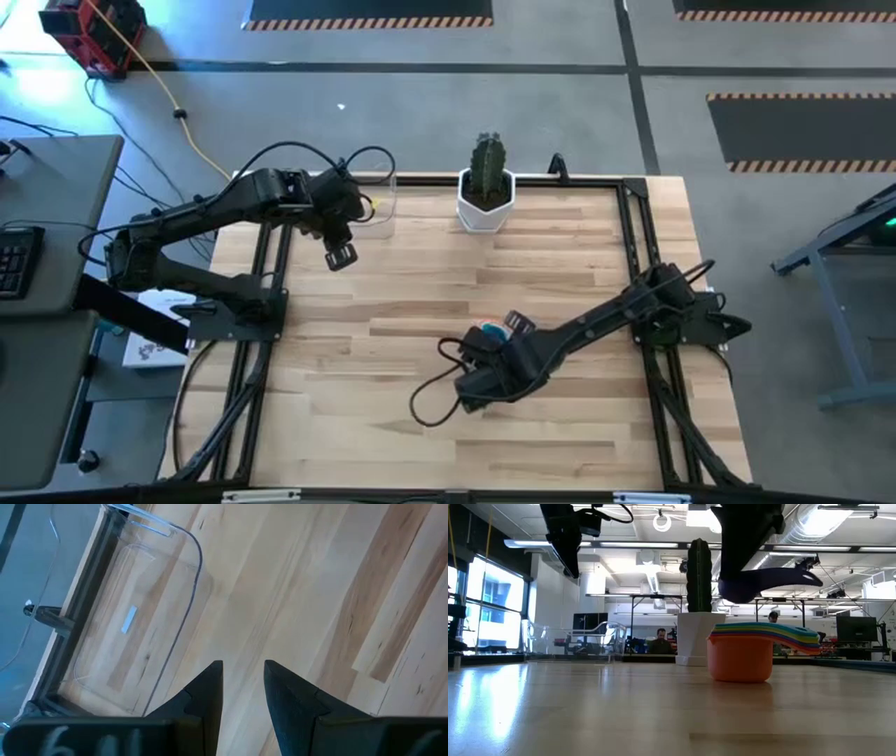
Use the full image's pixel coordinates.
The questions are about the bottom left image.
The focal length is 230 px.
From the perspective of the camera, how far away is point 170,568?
1.040ft

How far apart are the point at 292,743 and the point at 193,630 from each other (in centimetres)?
25.2

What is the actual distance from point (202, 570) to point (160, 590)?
0.066 metres

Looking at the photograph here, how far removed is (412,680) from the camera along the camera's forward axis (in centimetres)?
27.4

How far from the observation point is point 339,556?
28.5 cm

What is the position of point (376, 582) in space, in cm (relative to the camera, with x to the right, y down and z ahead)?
(18.8, -6.1, 27.9)

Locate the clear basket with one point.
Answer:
(134,623)

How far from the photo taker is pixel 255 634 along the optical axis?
0.988ft

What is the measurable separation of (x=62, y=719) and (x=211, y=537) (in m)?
0.308

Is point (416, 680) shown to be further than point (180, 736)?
Yes

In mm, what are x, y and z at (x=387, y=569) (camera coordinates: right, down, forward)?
(200, -77, 277)

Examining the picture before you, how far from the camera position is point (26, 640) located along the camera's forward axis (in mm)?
324

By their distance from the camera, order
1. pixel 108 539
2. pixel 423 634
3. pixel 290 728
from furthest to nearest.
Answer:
pixel 108 539 > pixel 423 634 > pixel 290 728

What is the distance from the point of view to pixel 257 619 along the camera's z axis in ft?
0.986

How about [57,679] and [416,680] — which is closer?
[416,680]

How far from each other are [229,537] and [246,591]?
7.7cm

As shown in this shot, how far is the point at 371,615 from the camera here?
0.919ft

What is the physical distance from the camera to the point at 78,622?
1.068 feet
